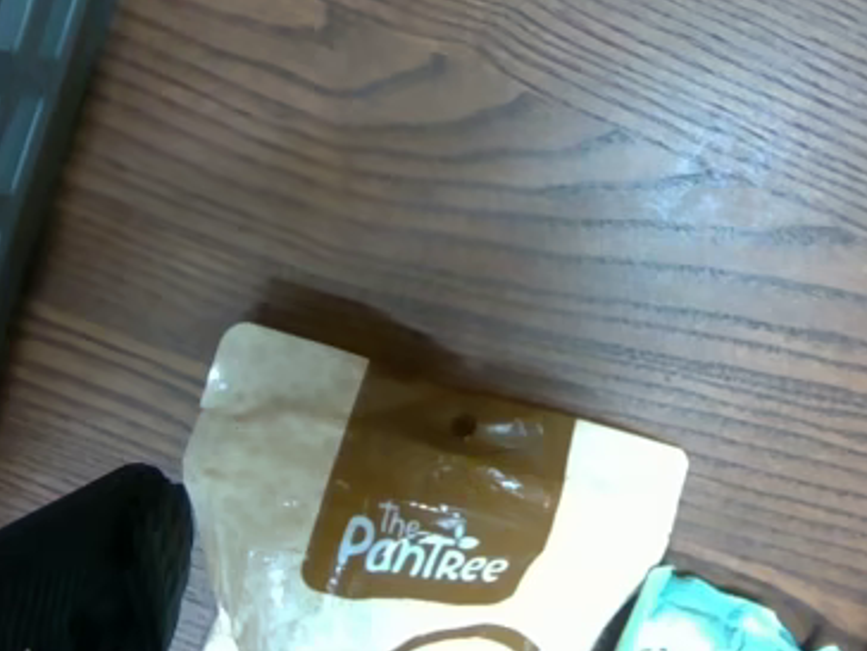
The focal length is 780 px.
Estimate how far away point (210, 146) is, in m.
0.244
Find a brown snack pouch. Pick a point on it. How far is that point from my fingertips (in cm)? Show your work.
Where the fingertips would meet: pixel (538, 511), depth ≈ 9.5 cm
Brown snack pouch: pixel (434, 521), depth ≈ 22.7 cm
Forward = object depth - fingertip depth = 22.7 - 9.5 = 13.2 cm
Right of the fingertips ≈ -3.2 cm
Down from the fingertips ≈ 5.0 cm
Straight-line distance = sqrt(forward^2 + right^2 + down^2) = sqrt(13.2^2 + (-3.2)^2 + 5.0^2) = 14.5 cm
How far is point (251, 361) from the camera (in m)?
0.230
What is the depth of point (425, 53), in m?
0.246
